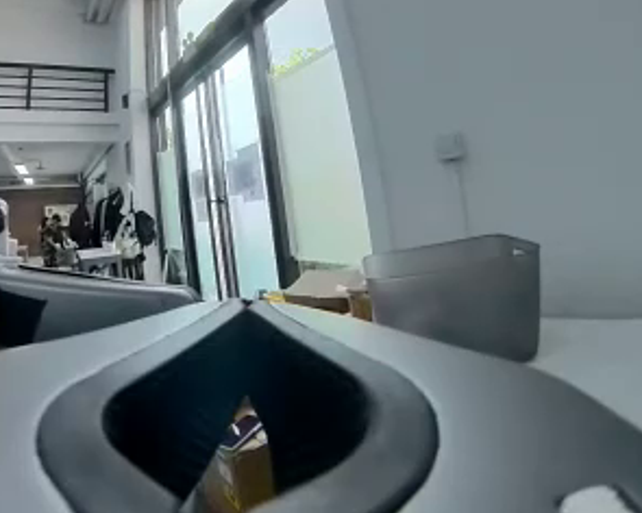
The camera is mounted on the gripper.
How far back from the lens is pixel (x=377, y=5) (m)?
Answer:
Roughly 1.030 metres
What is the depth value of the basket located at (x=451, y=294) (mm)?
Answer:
Roughly 657 millimetres
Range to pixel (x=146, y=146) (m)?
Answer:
Roughly 3.833 metres
